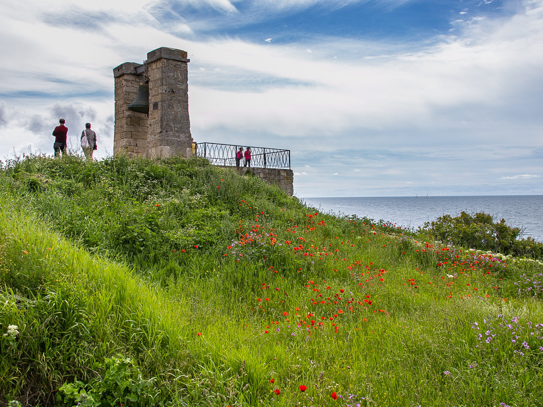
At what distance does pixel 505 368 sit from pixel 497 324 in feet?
2.85

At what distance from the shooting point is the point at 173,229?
7.51 meters

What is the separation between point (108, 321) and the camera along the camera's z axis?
3482 mm

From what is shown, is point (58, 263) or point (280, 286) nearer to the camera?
point (58, 263)

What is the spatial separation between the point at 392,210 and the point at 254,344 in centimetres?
7508

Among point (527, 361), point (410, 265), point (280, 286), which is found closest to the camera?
point (527, 361)

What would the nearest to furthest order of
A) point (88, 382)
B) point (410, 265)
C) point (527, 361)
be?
point (88, 382)
point (527, 361)
point (410, 265)

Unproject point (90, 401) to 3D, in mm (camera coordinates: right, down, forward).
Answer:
(-1390, 1522, 2841)

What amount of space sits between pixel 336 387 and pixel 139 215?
5.58 metres

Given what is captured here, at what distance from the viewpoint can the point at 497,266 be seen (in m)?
8.29

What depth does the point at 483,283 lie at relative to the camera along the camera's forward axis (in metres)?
7.19

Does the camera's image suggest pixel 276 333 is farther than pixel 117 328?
Yes

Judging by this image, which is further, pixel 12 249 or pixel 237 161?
pixel 237 161

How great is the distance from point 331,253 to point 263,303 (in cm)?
273

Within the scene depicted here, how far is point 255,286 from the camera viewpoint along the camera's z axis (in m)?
6.02

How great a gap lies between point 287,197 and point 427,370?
371 inches

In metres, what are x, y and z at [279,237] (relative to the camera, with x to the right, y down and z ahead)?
(0.18, 0.73, 7.91)

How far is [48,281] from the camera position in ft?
11.9

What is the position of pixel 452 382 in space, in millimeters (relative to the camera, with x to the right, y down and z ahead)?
(1669, 1652, 3354)

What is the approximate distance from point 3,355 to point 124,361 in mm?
971

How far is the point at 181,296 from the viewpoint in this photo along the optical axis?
5.23 m

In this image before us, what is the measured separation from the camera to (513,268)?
8055mm

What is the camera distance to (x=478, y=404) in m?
3.07
